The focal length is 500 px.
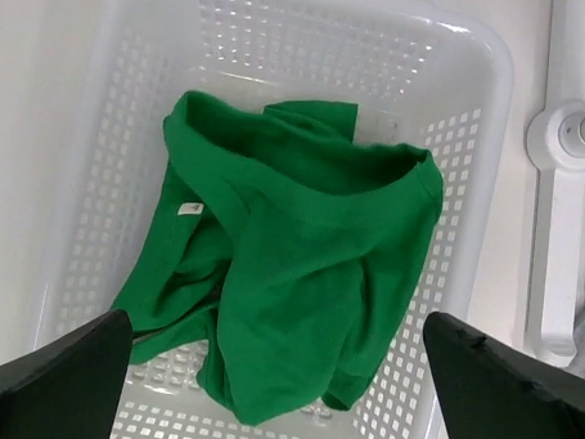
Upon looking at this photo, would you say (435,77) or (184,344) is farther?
(184,344)

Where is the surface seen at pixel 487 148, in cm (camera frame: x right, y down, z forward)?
(12.5, -4.5, 32.4)

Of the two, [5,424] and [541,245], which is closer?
[5,424]

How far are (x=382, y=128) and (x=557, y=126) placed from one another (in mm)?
138

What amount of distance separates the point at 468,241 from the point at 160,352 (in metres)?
0.241

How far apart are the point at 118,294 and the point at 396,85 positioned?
0.852 ft

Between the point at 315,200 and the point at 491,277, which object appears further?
the point at 491,277

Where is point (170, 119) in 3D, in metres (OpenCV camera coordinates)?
(-0.090, -0.073, 0.373)

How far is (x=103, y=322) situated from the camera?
125 mm

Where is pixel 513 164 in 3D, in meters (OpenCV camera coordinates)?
(0.189, -0.047, 0.431)

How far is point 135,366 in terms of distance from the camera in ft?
1.313

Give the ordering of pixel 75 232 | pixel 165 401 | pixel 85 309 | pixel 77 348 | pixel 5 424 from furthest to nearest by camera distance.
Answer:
pixel 165 401
pixel 85 309
pixel 75 232
pixel 77 348
pixel 5 424

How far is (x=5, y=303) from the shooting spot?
1.311 ft

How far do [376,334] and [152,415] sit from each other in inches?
7.39

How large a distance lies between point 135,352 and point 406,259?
0.208m

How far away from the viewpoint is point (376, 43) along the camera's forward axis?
0.354 meters

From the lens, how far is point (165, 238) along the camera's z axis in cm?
37.3

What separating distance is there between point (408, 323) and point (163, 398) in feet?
0.678

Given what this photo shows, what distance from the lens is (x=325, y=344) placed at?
1.070 ft

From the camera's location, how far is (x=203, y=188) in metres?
0.379

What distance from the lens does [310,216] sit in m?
0.349

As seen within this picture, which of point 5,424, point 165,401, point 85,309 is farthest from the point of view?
point 165,401

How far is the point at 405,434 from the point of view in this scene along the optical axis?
12.83 inches
